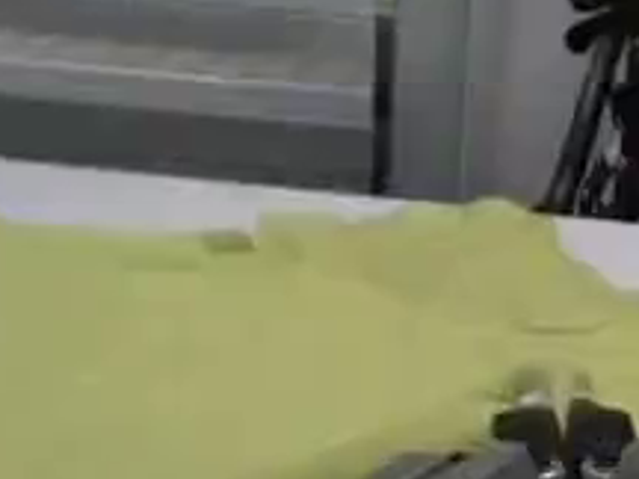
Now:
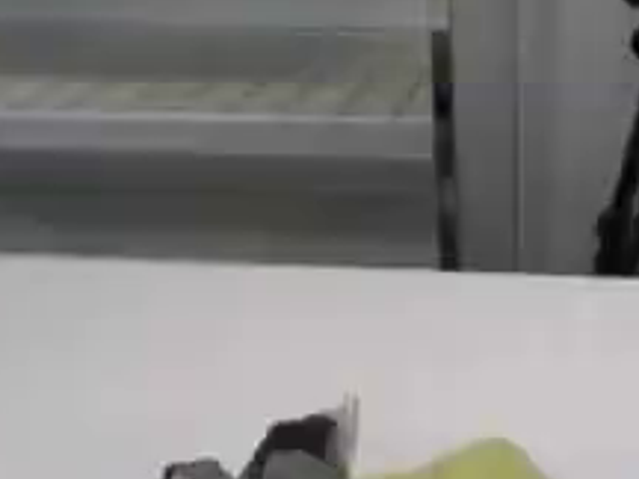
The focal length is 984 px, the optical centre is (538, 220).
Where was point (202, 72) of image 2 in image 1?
[166, 37]
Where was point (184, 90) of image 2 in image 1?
[148, 51]
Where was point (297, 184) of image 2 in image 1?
[250, 156]
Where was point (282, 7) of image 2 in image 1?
out of view
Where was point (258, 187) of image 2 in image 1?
[213, 156]
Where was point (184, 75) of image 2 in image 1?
[149, 39]
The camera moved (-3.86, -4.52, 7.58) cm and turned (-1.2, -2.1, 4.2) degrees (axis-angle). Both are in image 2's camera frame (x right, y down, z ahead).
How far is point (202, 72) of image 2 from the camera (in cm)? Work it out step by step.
Match in image 1: (166, 37)
Lens distortion: small
Corrected for the turn = (166, 37) rotated by (1.2, 2.1, -4.2) degrees = (192, 44)
Shift in y = 44 - 72 = -28 px
Pixels from centre = 44 - 220 = -176 px
Depth = (focal length · move down - pixels from centre · move ahead) / shift = (984 · (-4.52) - (-176) · 7.58) / (-28) = (-4447.68 - (-1334.08)) / (-28) = -3113.6 / (-28) = 111.2 cm
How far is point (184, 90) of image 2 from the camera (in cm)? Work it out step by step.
Match in image 1: (148, 51)
Lens distortion: small
Corrected for the turn = (148, 51) rotated by (1.2, 2.1, -4.2) degrees = (176, 60)
Shift in y = 60 - 90 = -30 px
Pixels from centre = 60 - 220 = -160 px
Depth = (focal length · move down - pixels from centre · move ahead) / shift = (984 · (-4.52) - (-160) · 7.58) / (-30) = (-4447.68 - (-1212.8)) / (-30) = -3234.88 / (-30) = 107.8 cm
